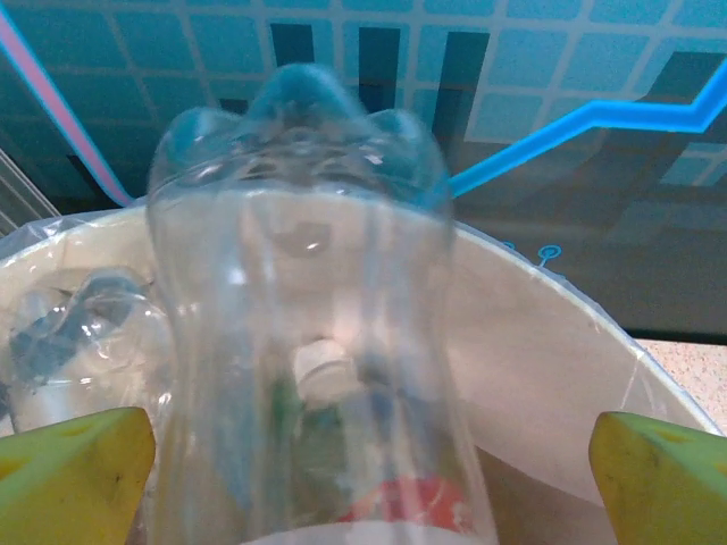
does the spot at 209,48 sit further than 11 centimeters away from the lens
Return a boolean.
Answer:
true
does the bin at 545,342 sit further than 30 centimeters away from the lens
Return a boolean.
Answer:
false
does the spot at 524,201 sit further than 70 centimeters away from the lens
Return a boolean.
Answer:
false
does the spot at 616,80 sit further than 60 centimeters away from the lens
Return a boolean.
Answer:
false
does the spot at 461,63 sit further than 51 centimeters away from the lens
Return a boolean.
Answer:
false
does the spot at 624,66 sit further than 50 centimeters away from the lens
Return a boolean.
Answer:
false
